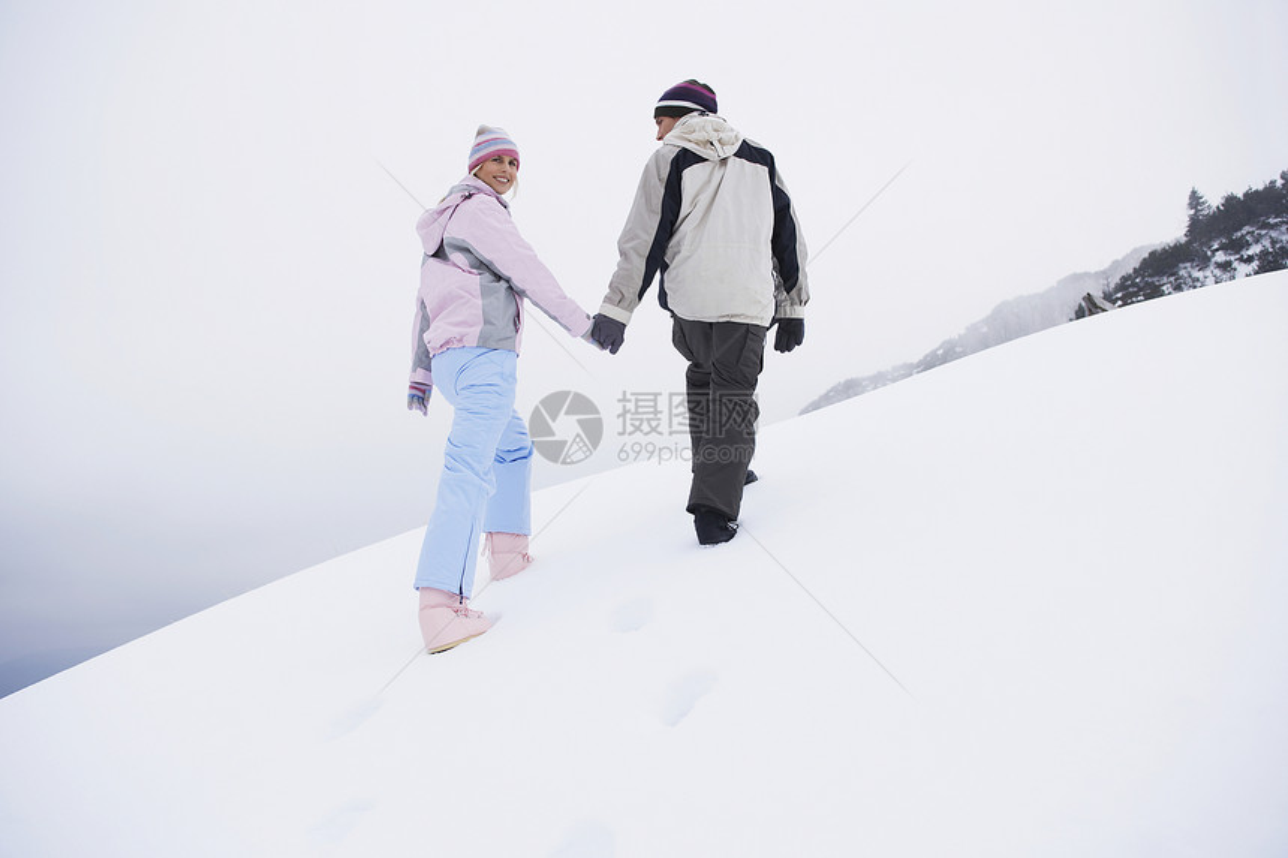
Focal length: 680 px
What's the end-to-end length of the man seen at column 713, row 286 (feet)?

5.6 ft end to end.

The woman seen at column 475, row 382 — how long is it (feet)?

Best guess, 5.9 ft.

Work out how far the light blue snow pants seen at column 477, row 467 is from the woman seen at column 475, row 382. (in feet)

Just about 1.0 ft.

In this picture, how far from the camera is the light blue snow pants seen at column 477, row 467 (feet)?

It's about 7.6 ft away.

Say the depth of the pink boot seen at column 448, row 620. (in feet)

About 7.3 ft.

